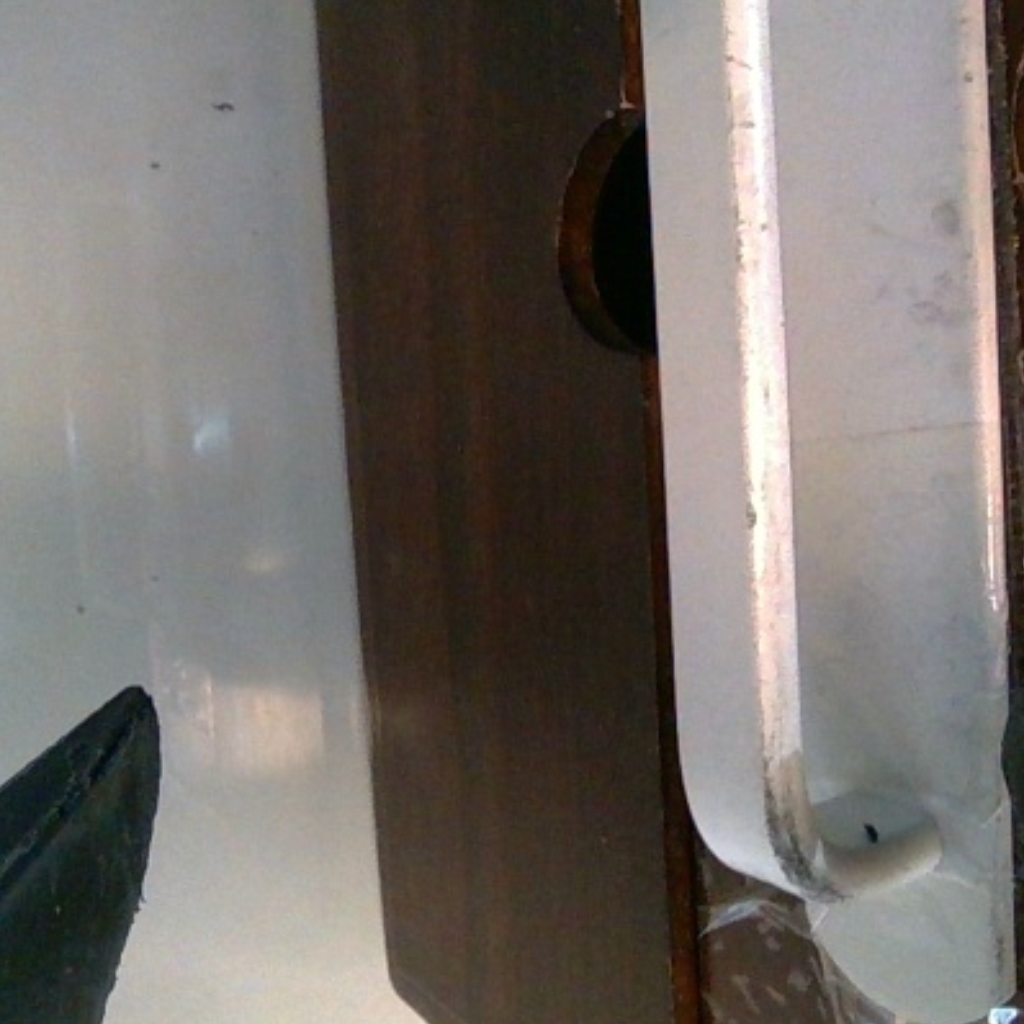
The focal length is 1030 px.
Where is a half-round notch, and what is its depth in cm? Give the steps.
Pixel: (608, 237)
Edges: (597, 126), (609, 347)
Apparent span = sqrt((609 - 597)^2 + (347 - 126)^2) = 221 px
Actual span ≈ 3.5 cm
Depth = focal length * actual span / apparent span = 1030 * 3.5 / 221 = 16.3 cm
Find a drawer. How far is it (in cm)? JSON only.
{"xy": [469, 510], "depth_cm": 20.5}
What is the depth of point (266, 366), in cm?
25.0
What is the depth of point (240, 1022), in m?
0.247
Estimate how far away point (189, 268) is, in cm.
23.9
